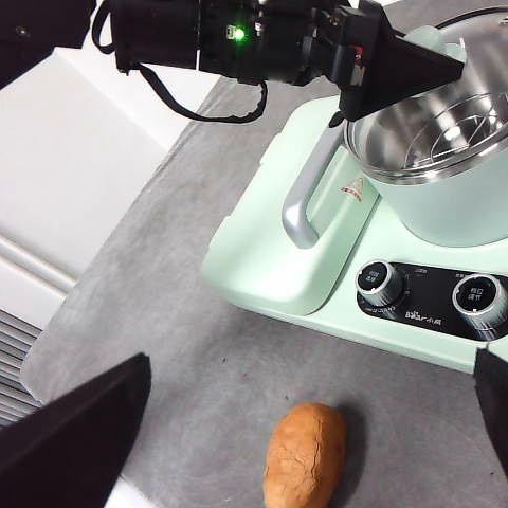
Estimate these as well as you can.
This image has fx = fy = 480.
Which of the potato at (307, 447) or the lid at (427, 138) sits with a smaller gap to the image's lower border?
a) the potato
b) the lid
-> a
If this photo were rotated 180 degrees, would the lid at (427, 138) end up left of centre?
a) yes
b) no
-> a
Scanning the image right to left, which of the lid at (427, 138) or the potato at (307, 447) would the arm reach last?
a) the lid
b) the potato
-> b
